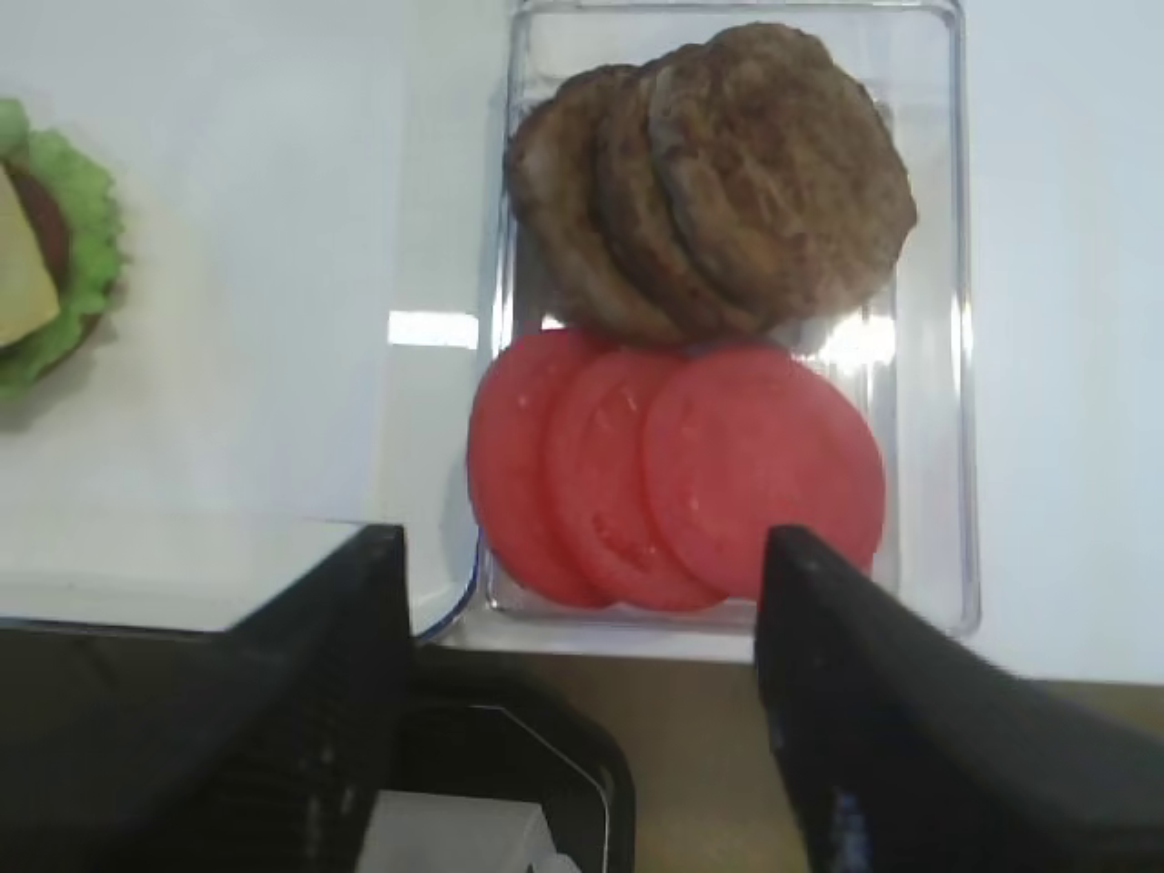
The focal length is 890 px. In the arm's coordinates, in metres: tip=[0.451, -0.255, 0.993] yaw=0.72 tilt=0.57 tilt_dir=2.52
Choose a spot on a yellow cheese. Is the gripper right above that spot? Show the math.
Yellow cheese: at (30, 304)
Where the gripper would land: (647, 578)
Gap right in the picture ≈ -0.179 m
Gap up in the picture ≈ 0.079 m
Picture right, in the arm's axes = (cos(yaw), sin(yaw)) = (cos(0.72), sin(0.72)) = (0.752, 0.659)
Picture up, in the arm's axes = (-sin(yaw), cos(yaw)) = (-0.659, 0.752)
Move = gap right × picture right + gap up × picture up = -0.179 × (0.752, 0.659) + 0.079 × (-0.659, 0.752) = (-0.187, -0.059) m
New position = tip + move = (0.451, -0.255) + (-0.187, -0.059) = (0.264, -0.314) m
Distance to move = √((-0.187)² + (-0.059)²) = 0.196 m
Lined up (within 0.02 m)? 0.196 ≥ 0.02, so no
